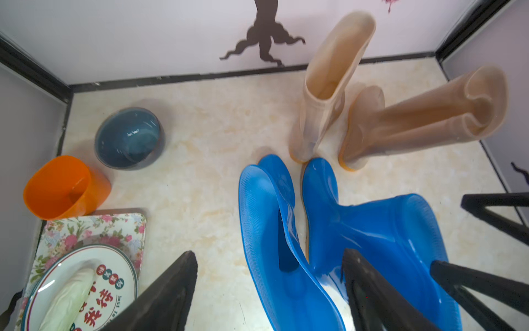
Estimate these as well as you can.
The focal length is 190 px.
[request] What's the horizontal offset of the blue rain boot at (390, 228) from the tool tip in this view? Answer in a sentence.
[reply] To line the gripper up with the blue rain boot at (390, 228), it needs to move 0.131m right.
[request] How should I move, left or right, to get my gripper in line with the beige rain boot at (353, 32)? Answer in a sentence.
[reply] Measured against the claw, the beige rain boot at (353, 32) lies right.
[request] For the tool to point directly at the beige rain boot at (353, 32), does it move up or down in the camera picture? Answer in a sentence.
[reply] In the camera picture, the vertical way to aim at the beige rain boot at (353, 32) is up.
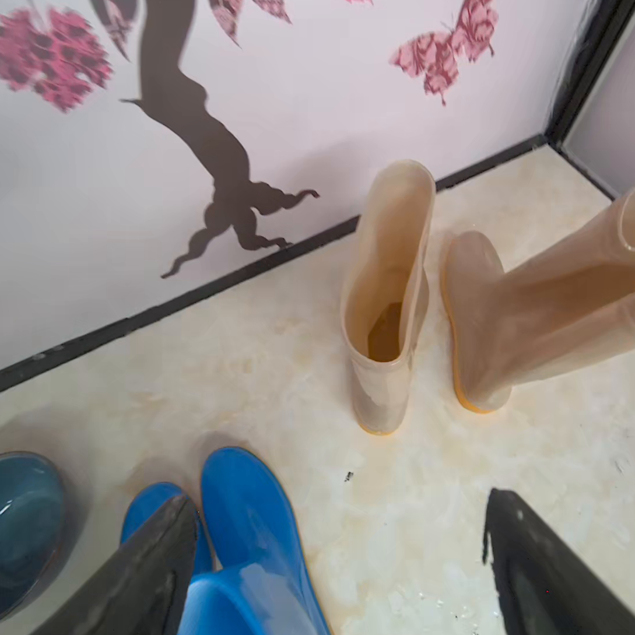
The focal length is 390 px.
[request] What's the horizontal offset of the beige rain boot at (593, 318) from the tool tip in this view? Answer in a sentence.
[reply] To line the gripper up with the beige rain boot at (593, 318), it needs to move 0.190m right.
